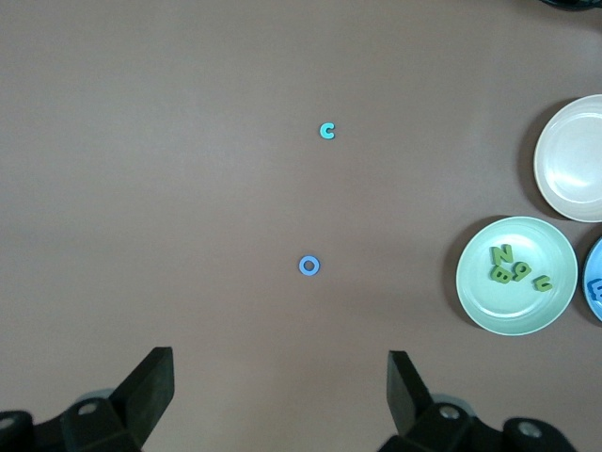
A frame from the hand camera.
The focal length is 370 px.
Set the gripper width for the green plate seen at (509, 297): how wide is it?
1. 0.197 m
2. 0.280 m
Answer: 1
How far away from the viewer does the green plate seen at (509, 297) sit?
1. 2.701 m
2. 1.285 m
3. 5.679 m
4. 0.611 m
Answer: 4
